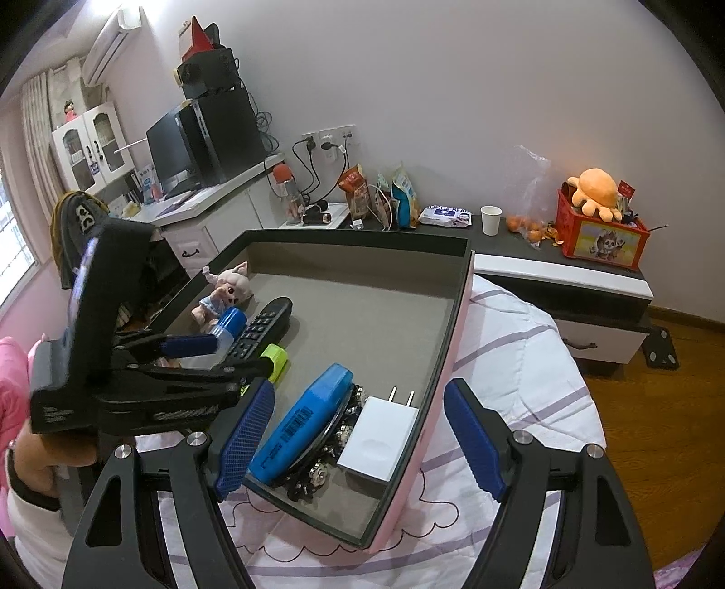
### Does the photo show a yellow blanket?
Nope

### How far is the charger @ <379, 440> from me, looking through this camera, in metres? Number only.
0.149

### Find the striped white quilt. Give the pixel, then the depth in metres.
<521, 363>, 0.185 m

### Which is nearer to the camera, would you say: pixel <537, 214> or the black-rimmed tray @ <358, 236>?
black-rimmed tray @ <358, 236>

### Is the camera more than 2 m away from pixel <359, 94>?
Nope

